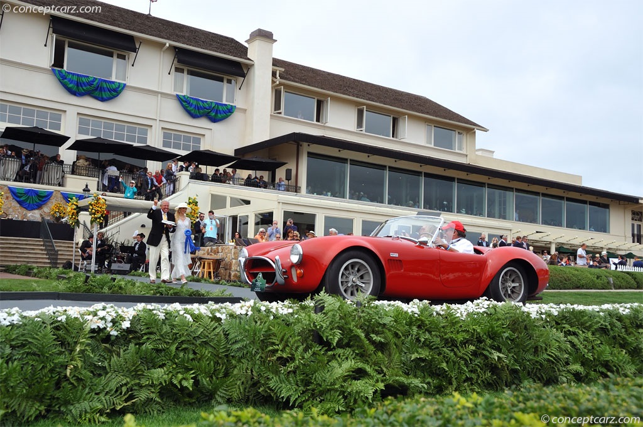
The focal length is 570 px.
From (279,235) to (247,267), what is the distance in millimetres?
9949

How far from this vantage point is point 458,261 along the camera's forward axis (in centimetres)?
917

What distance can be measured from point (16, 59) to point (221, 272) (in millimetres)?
18036

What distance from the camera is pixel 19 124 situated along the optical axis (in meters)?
28.0

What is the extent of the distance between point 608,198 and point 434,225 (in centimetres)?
4262

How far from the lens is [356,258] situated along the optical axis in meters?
8.30

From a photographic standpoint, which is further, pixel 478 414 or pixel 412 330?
pixel 412 330

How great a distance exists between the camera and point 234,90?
35.0m

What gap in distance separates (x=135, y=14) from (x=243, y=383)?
1368 inches

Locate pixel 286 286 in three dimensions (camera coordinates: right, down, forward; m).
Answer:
(-0.51, 1.06, 8.23)

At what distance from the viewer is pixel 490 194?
1522 inches

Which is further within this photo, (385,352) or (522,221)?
(522,221)

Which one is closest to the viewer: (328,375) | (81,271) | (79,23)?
(328,375)

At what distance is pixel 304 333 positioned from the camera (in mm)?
5148

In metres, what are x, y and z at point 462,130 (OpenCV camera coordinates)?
(11.39, -6.72, 45.84)

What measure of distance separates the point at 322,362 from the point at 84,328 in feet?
6.53

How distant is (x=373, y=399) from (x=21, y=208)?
2337 cm

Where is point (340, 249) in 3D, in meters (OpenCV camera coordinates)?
(0.28, 0.52, 8.16)

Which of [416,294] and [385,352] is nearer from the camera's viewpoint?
[385,352]

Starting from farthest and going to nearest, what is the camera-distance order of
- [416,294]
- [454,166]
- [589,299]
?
[454,166] > [589,299] > [416,294]

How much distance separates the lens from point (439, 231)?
9.50 m

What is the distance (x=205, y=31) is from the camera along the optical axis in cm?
3756

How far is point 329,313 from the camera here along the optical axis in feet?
17.3
